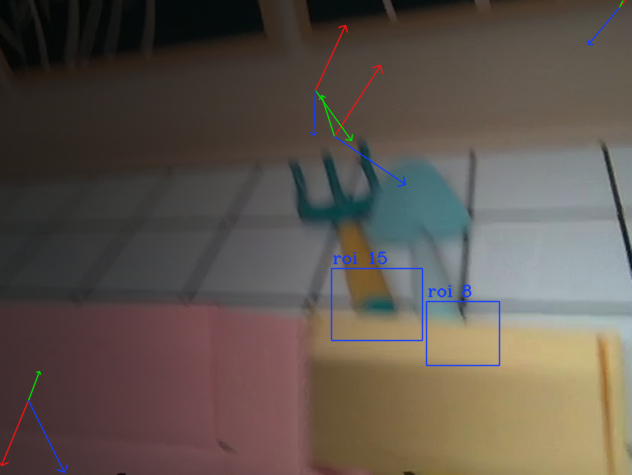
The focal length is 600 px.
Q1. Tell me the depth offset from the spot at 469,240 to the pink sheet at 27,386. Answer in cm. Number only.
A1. -27.3

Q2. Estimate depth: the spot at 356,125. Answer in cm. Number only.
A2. 58.9

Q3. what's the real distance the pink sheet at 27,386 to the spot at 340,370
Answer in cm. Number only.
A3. 16.9

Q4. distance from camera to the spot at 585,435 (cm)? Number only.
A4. 25.2

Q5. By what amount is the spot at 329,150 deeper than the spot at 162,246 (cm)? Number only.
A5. 8.3

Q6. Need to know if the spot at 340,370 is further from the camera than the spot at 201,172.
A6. No.

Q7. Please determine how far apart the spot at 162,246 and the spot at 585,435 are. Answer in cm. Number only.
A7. 36.5

